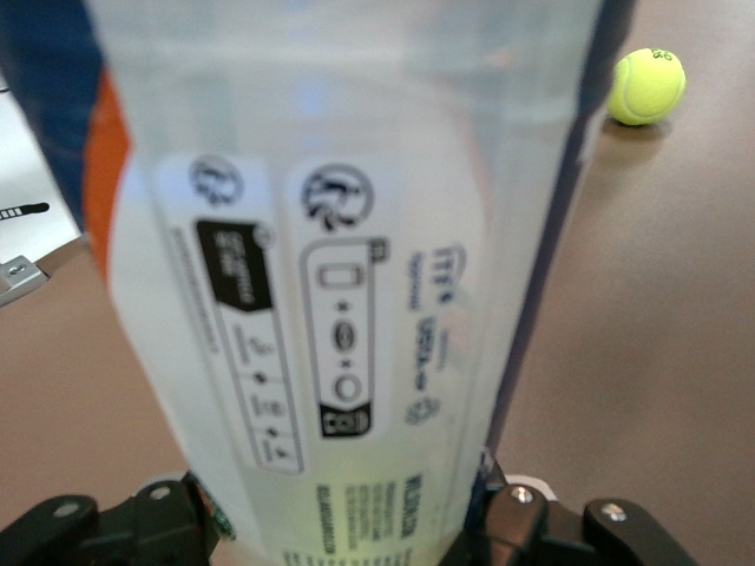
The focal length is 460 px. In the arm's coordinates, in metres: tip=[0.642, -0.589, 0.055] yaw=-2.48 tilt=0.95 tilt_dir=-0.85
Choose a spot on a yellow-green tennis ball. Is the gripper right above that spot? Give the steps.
Yellow-green tennis ball: pixel (649, 77)
Spot straight below the gripper: (370, 524)
Offset right in the image ≈ 0.249 m
Offset up in the image ≈ 0.333 m
Image right, in the arm's axes = (cos(yaw), sin(yaw)) = (cos(-2.48), sin(-2.48)) = (-0.789, -0.614)
Image up, in the arm's axes = (-sin(yaw), cos(yaw)) = (0.614, -0.789)
Move = offset right × image right + offset up × image up = 0.249 × (-0.789, -0.614) + 0.333 × (0.614, -0.789) = (0.008, -0.416) m
Target = tip + move = (0.642, -0.589) + (0.008, -0.416) = (0.650, -1.005) m
Distance to move = √(0.008² + (-0.416)²) = 0.416 m
Lined up (within 0.02 m)? 0.416 ≥ 0.02, so no
